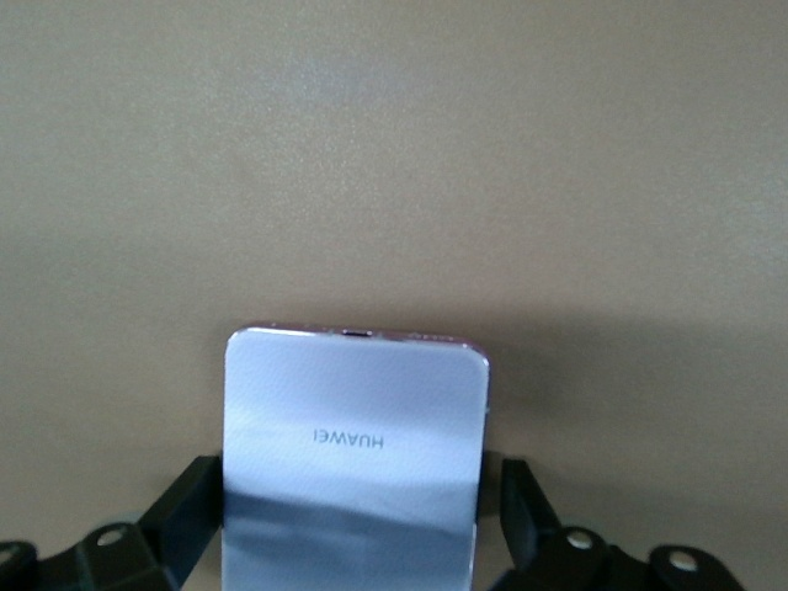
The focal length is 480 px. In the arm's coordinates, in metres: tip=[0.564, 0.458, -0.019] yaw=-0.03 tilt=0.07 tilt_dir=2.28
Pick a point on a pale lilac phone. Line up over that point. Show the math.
Pale lilac phone: at (353, 456)
Spot straight below the gripper: (365, 470)
Offset right in the picture ≈ 0.000 m
Offset up in the picture ≈ 0.017 m
Picture right, in the arm's axes = (cos(yaw), sin(yaw)) = (cos(-0.03), sin(-0.03)) = (1.000, -0.030)
Picture up, in the arm's axes = (-sin(yaw), cos(yaw)) = (0.030, 1.000)
Move = offset right · picture right + offset up · picture up = 0.000 · (1.000, -0.030) + 0.017 · (0.030, 1.000) = (0.001, 0.017) m
Target = tip + move = (0.564, 0.458) + (0.001, 0.017) = (0.565, 0.475) m
Distance to move = √(0.001² + 0.017²) = 0.017 m
Lined up already (within 0.02 m)? 0.017 < 0.02, so yes
